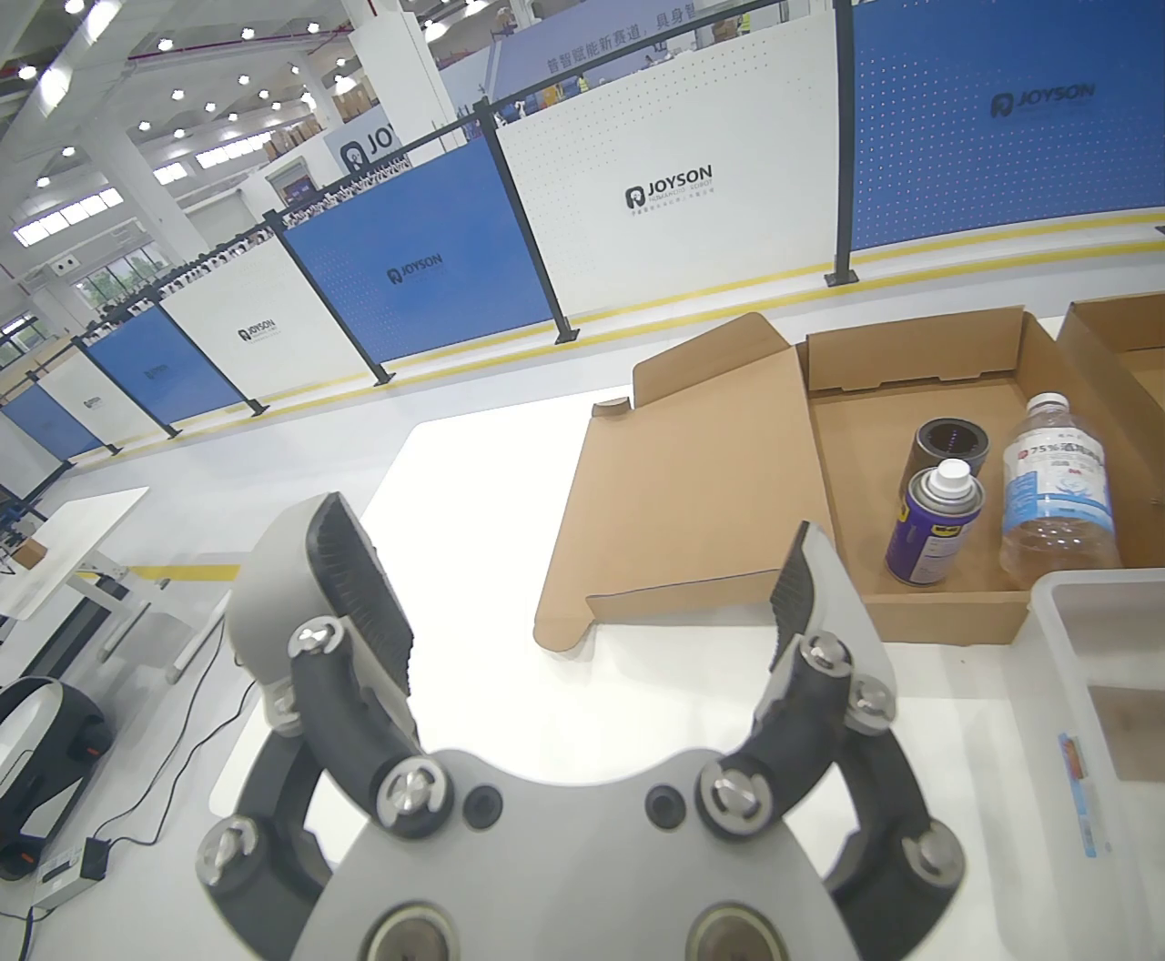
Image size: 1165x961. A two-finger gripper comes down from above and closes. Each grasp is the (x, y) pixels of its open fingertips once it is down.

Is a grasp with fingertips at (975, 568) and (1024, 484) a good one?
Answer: No

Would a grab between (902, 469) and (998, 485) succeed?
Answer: No

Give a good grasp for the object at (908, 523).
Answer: [[879, 486], [1009, 521]]

